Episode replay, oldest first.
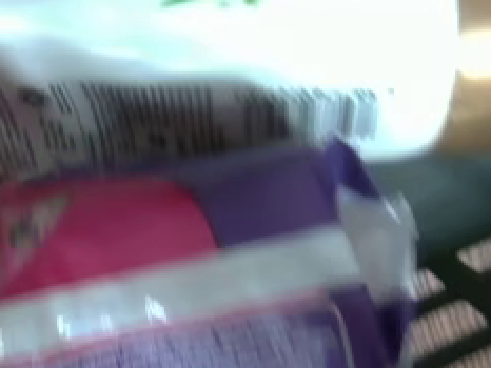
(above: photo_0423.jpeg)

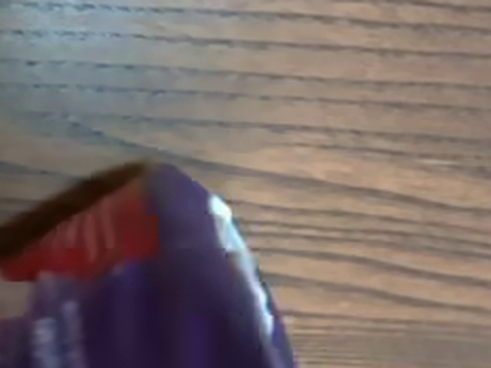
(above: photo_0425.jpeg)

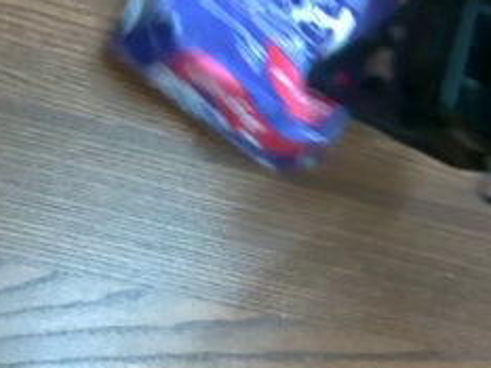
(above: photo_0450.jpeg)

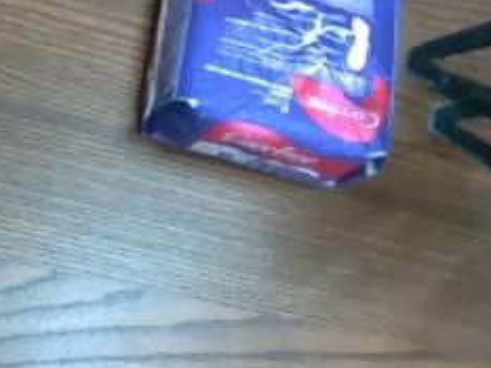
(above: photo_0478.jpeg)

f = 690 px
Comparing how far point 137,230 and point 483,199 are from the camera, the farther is point 483,199.
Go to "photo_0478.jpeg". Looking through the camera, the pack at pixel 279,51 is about 38 cm away.
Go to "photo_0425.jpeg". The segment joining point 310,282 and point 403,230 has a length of 3 cm.
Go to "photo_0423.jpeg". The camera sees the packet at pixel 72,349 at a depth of 11 cm.
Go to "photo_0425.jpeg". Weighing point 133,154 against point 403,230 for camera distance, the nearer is point 133,154.
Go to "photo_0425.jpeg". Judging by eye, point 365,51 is 21 cm from the camera.
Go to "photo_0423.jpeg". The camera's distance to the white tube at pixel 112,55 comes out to 14 cm.
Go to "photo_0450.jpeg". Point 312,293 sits 41 cm from the camera.
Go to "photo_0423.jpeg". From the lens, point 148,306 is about 11 cm away.
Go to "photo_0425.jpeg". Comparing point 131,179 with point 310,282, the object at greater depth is point 310,282.
